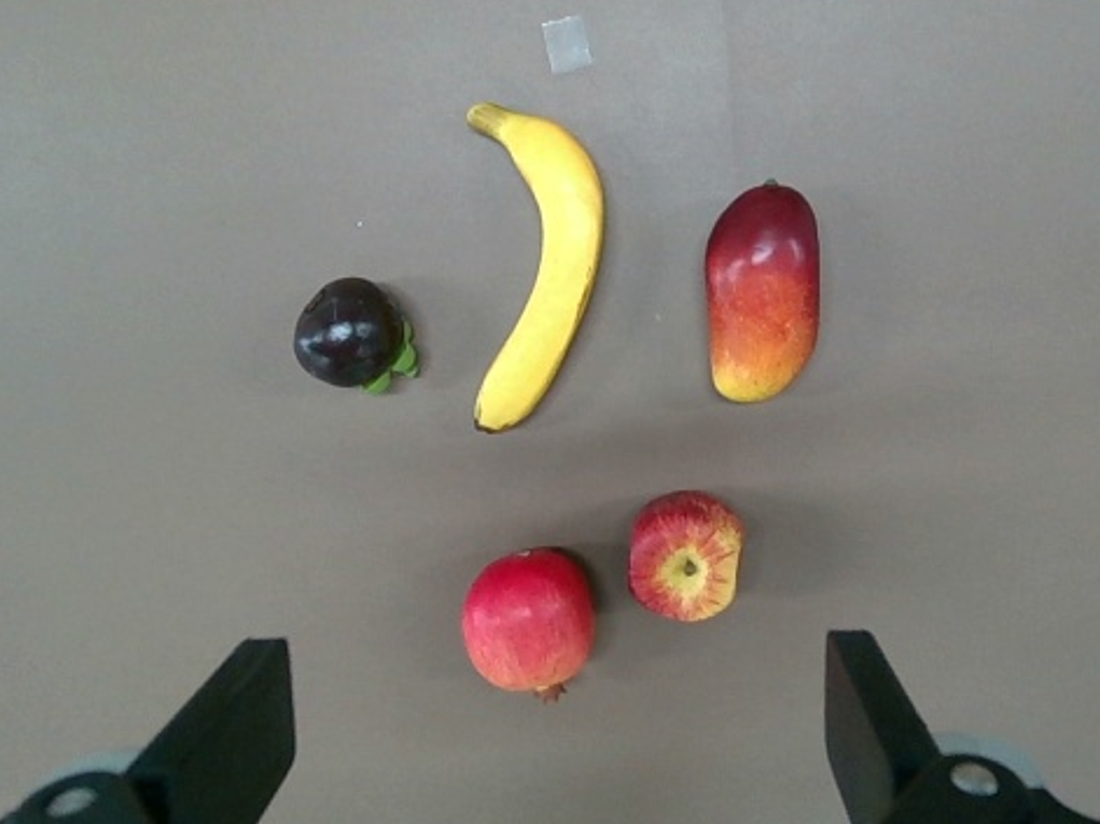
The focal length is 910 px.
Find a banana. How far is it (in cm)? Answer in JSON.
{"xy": [554, 164], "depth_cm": 50.7}
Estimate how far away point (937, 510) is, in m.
0.543
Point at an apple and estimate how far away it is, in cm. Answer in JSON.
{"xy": [690, 535], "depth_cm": 49.3}
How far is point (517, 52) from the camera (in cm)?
52.5
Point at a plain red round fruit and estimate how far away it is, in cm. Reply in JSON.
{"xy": [528, 608], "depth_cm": 50.2}
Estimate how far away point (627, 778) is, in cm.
57.5
